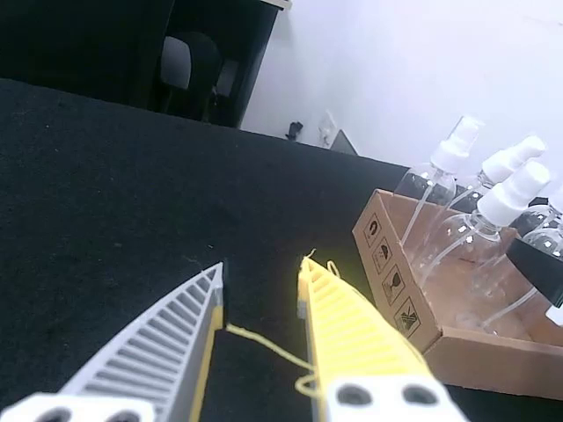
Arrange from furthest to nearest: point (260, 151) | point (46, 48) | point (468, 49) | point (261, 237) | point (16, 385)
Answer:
point (468, 49)
point (46, 48)
point (260, 151)
point (261, 237)
point (16, 385)

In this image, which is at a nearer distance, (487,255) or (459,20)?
(487,255)

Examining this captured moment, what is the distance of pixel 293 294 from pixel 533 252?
15.3 cm

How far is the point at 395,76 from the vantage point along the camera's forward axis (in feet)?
4.053

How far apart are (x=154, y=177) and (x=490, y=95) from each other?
2.708 ft

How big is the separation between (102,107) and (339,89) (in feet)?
4.258

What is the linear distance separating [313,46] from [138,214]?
1.535 m

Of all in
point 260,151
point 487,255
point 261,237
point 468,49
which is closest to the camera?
point 487,255

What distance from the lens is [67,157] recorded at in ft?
1.058

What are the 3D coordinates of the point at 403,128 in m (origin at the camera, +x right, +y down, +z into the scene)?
(0.387, -0.226, 1.178)

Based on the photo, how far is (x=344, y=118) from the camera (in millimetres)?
1521

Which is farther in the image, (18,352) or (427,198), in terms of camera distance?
(427,198)

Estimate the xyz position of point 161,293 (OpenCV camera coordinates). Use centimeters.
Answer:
(-7.0, 5.5, 25.5)

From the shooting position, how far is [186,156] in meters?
0.381

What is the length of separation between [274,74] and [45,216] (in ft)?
5.198

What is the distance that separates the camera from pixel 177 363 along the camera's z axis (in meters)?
0.079

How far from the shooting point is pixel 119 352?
79 millimetres

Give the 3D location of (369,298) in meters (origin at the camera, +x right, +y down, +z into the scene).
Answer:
(0.078, 0.074, 0.322)

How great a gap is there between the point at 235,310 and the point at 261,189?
0.147 metres

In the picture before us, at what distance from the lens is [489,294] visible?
14.55 inches

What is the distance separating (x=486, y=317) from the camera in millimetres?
351

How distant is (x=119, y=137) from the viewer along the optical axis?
367mm

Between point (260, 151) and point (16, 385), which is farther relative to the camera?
point (260, 151)
